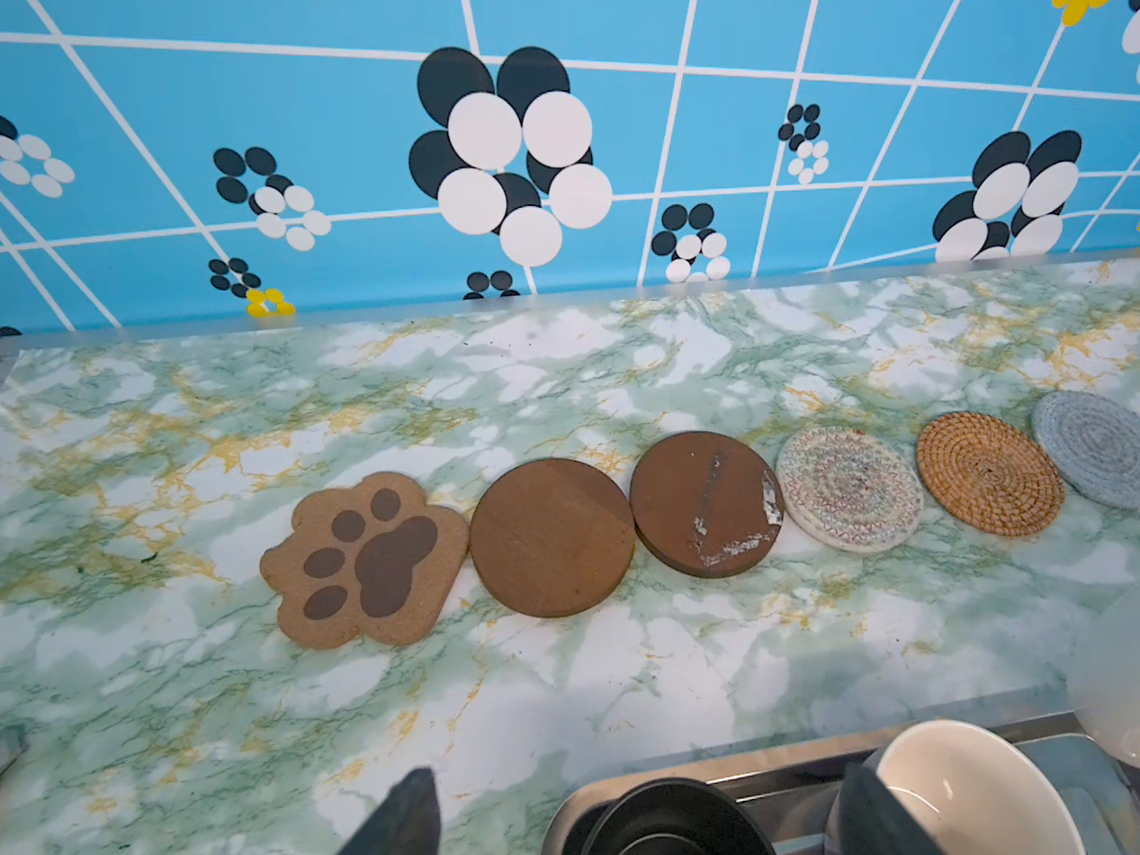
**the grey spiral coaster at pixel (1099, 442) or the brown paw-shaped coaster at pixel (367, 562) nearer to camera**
The brown paw-shaped coaster is nearer.

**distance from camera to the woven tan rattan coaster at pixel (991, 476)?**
The camera is 18.1 inches from the woven tan rattan coaster at pixel (991, 476).

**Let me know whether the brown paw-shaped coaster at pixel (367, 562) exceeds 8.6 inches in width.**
no

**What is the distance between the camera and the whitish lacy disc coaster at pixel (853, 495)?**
That's 17.3 inches.

